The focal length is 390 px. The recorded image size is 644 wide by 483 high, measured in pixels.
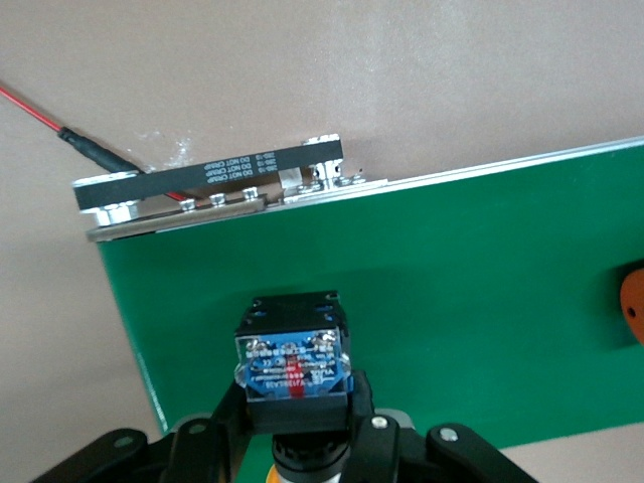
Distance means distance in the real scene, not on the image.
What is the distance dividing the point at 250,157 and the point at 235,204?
0.03 m

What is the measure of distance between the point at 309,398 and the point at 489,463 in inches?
2.24

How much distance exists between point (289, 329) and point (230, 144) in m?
0.14

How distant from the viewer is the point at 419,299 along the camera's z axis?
183 millimetres

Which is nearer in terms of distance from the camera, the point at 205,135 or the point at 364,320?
the point at 364,320

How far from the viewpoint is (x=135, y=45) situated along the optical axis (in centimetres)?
21.2

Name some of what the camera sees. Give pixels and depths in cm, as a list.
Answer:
- black-bodied push-button switch (294,362): 12.8 cm

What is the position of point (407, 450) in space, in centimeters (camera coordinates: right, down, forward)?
(2.3, 5.8, 11.0)

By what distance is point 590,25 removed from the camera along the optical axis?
0.23 meters

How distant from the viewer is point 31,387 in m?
0.26

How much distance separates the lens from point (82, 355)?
25.4 cm

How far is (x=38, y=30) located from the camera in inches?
8.17

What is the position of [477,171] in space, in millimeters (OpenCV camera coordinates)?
(68, -33, 173)

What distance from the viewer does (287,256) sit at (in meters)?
0.17

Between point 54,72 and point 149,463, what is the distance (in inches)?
8.39

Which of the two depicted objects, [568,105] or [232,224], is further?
[568,105]

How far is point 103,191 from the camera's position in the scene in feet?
0.55

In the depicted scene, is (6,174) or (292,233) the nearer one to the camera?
(292,233)
